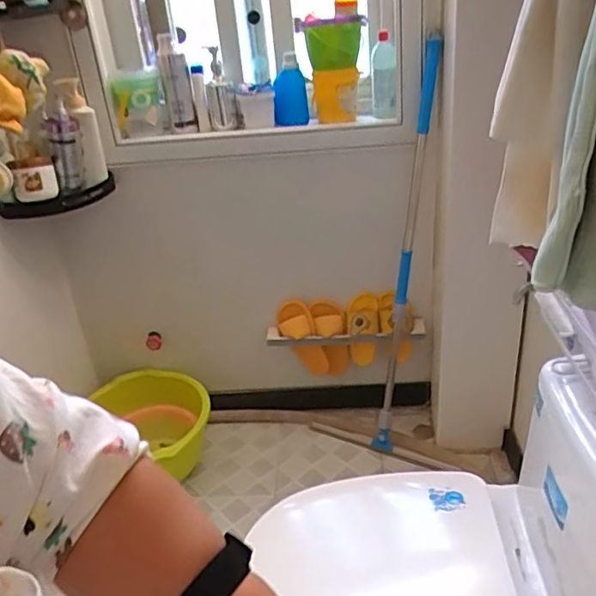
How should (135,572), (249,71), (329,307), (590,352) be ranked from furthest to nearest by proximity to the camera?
1. (329,307)
2. (249,71)
3. (590,352)
4. (135,572)

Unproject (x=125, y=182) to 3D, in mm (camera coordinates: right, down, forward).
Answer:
(-487, -326, 1628)

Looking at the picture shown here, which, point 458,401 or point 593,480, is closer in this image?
point 593,480

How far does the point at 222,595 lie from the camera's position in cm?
33.9

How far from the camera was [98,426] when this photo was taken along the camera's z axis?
0.34 m

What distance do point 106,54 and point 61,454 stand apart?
1.41 meters

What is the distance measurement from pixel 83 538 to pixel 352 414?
156.6 centimetres

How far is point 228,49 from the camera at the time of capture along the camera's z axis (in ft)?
4.69

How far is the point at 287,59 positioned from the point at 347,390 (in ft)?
3.38

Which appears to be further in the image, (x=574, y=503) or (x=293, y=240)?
(x=293, y=240)

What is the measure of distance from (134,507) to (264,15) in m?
1.38

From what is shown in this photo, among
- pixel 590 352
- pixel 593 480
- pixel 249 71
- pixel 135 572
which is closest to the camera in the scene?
pixel 135 572

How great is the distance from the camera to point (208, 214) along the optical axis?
1674mm

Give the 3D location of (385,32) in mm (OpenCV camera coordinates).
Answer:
(204, -621, 1345)

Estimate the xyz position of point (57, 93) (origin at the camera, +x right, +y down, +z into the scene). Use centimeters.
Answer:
(-56.5, -48.2, 135.6)

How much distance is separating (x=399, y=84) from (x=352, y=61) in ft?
0.42

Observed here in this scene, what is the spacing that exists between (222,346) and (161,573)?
1.51 meters

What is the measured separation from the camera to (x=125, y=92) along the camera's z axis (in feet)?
4.82

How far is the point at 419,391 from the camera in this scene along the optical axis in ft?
6.23

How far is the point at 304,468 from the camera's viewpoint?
67.64 inches

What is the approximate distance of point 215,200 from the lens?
1.66 m

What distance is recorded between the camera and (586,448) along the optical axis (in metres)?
0.79

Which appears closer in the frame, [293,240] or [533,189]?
[533,189]
